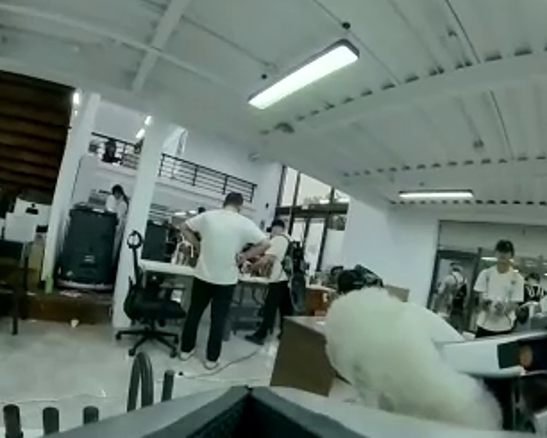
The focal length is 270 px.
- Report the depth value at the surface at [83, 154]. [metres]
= 3.621
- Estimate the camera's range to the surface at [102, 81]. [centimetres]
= 243.2
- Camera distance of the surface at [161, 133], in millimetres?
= 2970
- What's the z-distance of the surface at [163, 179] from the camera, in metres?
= 5.555
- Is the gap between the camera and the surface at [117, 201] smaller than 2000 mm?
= no
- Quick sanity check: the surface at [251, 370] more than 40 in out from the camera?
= yes
